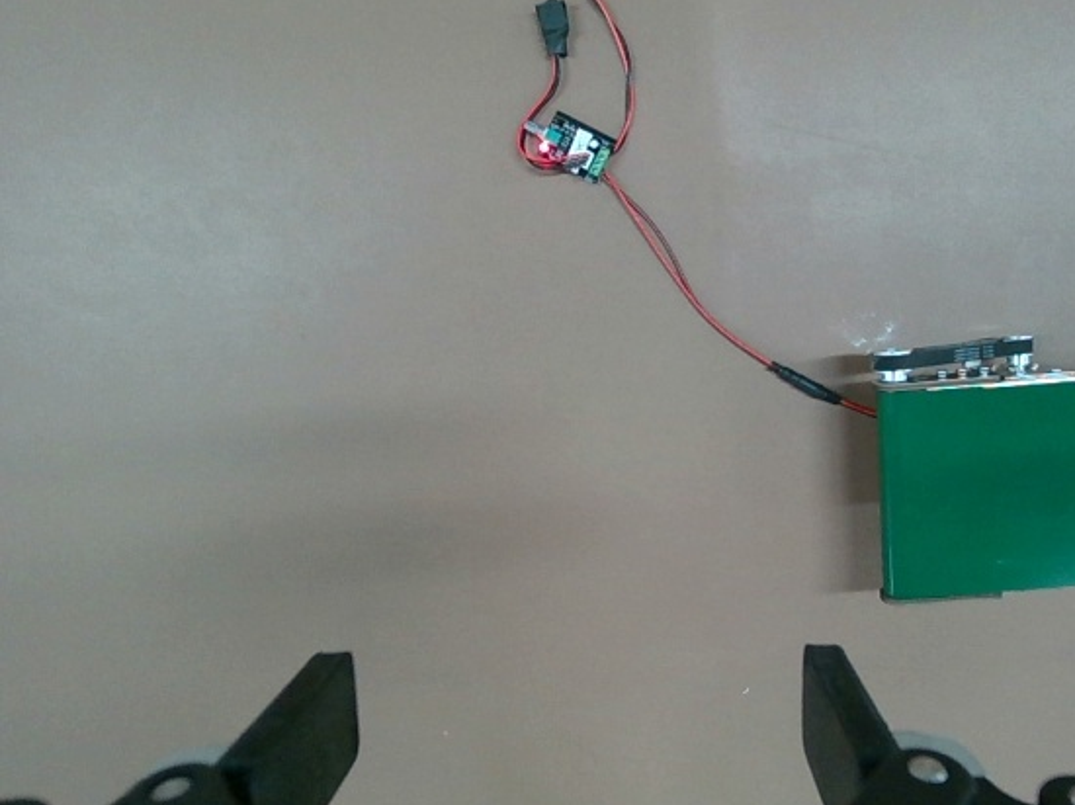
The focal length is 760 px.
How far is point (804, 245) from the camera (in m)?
0.564
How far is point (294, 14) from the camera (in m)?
0.543
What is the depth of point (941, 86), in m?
0.545
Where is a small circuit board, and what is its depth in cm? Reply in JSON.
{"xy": [575, 141], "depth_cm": 54.6}
